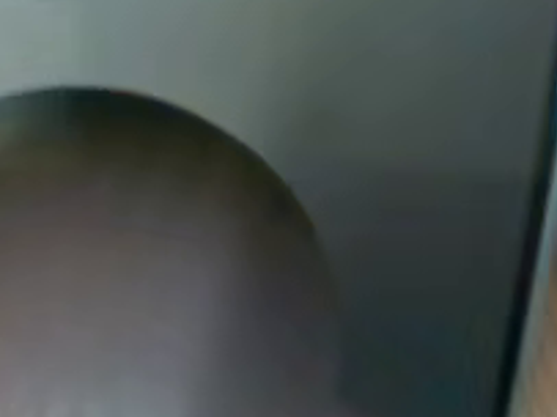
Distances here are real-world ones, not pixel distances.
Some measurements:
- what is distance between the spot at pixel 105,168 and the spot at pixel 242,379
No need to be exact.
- That's roughly 2 cm.
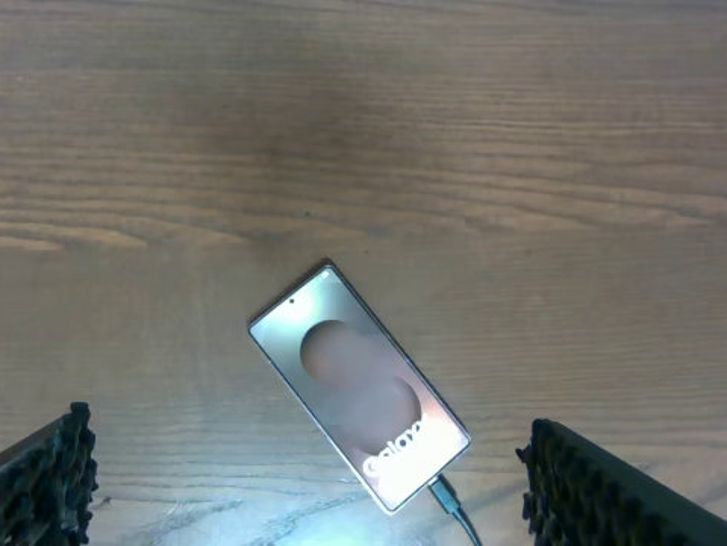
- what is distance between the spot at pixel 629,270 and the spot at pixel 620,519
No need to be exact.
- That's roughly 38 cm.
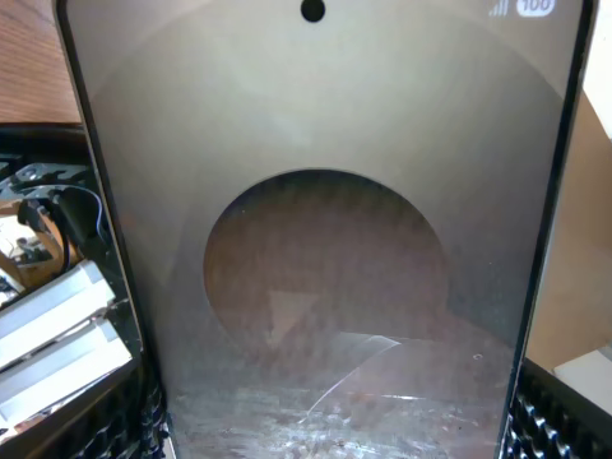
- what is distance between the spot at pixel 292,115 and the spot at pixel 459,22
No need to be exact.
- That's roughly 3 cm.
